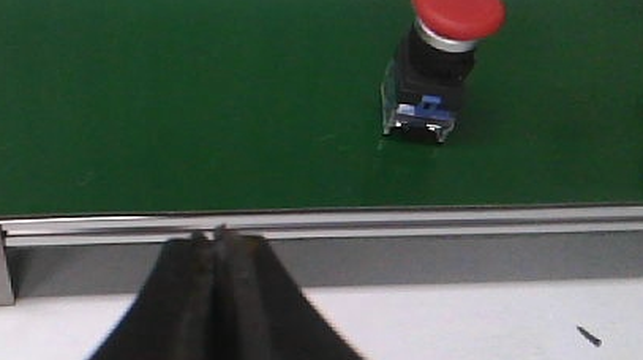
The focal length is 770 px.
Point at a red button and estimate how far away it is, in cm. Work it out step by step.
Location: (455, 7)
Edges: (414, 7), (503, 7)
Size in the image = 503 − 414 = 89 px
Actual size ≈ 3.7 cm
Depth = focal length × actual size / size in the image = 770 × 3.7 / 89 = 32.0 cm
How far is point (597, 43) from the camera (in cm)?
42.2
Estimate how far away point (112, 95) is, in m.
0.375
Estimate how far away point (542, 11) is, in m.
0.437
